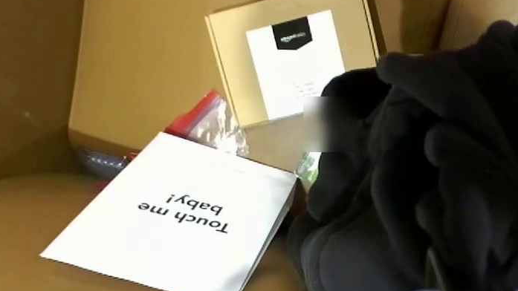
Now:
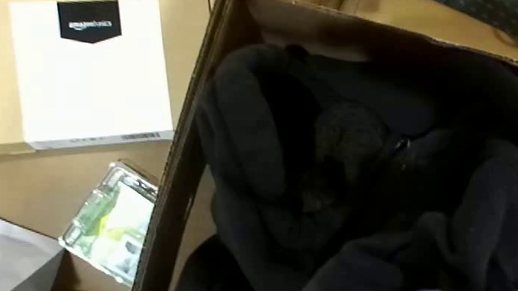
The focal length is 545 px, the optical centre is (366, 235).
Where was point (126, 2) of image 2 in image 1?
[312, 16]
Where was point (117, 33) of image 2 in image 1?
[310, 39]
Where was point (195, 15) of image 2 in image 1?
[355, 15]
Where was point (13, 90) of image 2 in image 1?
[257, 87]
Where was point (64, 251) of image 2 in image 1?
[297, 179]
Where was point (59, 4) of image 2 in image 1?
[273, 27]
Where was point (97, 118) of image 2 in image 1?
[306, 98]
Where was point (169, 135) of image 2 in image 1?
hidden
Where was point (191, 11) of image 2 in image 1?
[353, 14]
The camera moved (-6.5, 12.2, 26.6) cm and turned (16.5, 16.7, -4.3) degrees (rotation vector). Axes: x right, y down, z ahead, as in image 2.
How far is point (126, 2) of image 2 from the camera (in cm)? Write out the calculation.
In image 1: (312, 16)
Lens distortion: small
Without the rotation = (312, 16) rotated by (-16.5, -16.7, 4.3) degrees = (163, 166)
Shift in y = 166 - 2 = 164 px
Pixels from centre = 166 - 235 = -69 px
Depth = (focal length · move down - pixels from centre · move ahead) / shift = (545 · 12.2 - (-69) · 26.6) / 164 = (6649 - (-1835.4)) / 164 = 8484.4 / 164 = 51.7 cm
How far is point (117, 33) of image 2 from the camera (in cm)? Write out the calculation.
In image 1: (310, 39)
Lens distortion: small
Without the rotation = (310, 39) rotated by (-16.5, -16.7, 4.3) degrees = (157, 187)
Shift in y = 187 - 33 = 154 px
Pixels from centre = 187 - 235 = -48 px
Depth = (focal length · move down - pixels from centre · move ahead) / shift = (545 · 12.2 - (-48) · 26.6) / 154 = (6649 - (-1276.8)) / 154 = 7925.8 / 154 = 51.5 cm
